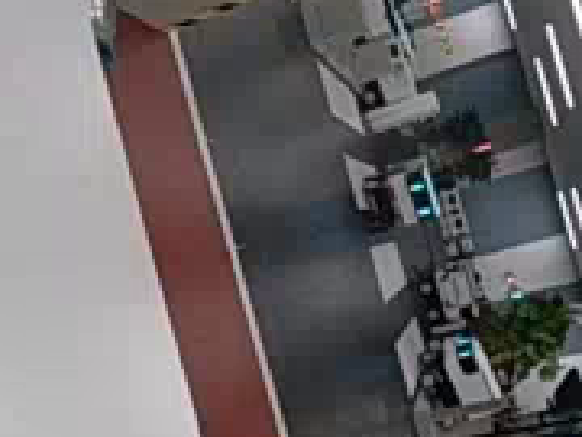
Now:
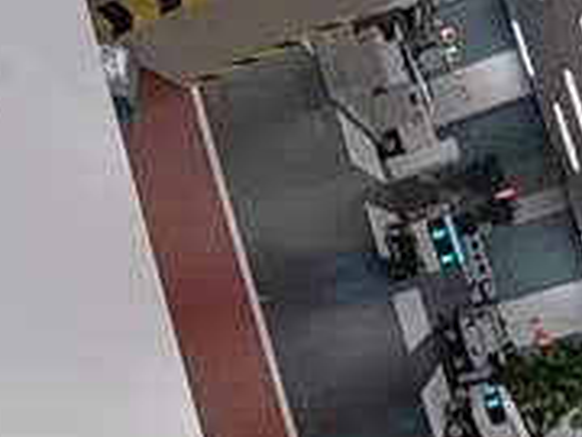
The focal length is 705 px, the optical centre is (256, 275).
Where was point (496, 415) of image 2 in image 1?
[467, 366]
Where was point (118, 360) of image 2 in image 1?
[100, 281]
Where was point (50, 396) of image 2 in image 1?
[37, 308]
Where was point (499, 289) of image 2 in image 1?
[475, 244]
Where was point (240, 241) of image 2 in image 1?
[219, 189]
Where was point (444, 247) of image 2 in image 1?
[421, 201]
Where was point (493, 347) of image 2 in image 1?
[467, 301]
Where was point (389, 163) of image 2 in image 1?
[369, 115]
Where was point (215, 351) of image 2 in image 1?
[192, 297]
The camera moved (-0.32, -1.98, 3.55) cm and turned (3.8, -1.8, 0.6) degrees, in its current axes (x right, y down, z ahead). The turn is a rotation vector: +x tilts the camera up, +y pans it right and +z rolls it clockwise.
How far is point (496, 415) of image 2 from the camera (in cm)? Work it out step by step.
In image 1: (467, 366)
Lens distortion: small
With the camera's turn undone = (467, 366) rotated by (-3.8, 1.8, -0.6) degrees = (495, 413)
Parallax in y = 413 − 415 = -2 px, too small to triangulate
Estimated depth ≈ 713.5 cm
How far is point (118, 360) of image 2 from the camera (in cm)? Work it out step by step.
In image 1: (100, 281)
Lens distortion: small
With the camera's turn undone = (100, 281) rotated by (-3.8, 1.8, -0.6) degrees = (123, 329)
Parallax in y = 329 − 360 = -31 px
Pixels from centre = 329 − 275 = 54 px
Depth = (focal length × move down − pixels from centre × move ahead) / parallax = (705 × (-1.98) − 54 × 3.55) / (-31) = (-1395.9 − 191.7) / (-31) = -1587.6 / (-31) = 51.2 cm
